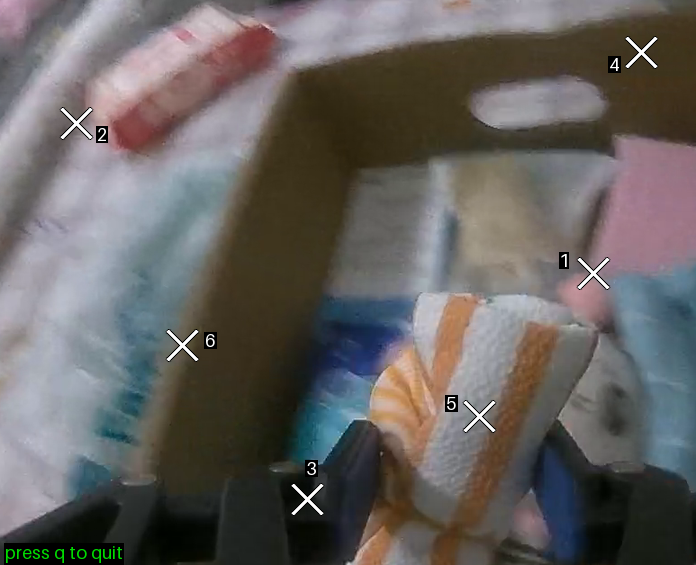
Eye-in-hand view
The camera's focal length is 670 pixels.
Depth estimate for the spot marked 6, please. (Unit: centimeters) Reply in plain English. It's about 29.8 centimetres away.
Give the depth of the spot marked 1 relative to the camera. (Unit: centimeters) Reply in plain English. Its depth is about 33.3 centimetres.
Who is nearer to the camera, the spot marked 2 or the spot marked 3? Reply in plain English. Looks like the spot marked 3.
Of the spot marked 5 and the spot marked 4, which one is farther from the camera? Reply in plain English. My answer is the spot marked 4.
